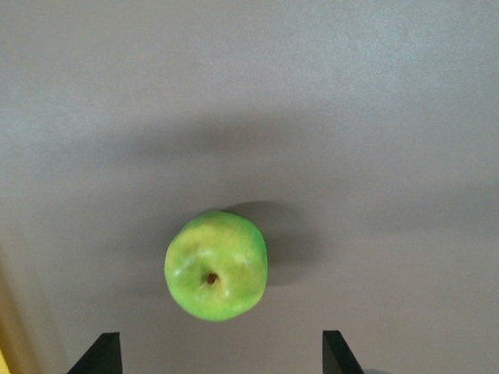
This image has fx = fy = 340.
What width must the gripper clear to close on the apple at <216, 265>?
About 7.4 centimetres

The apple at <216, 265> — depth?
About 23.9 centimetres

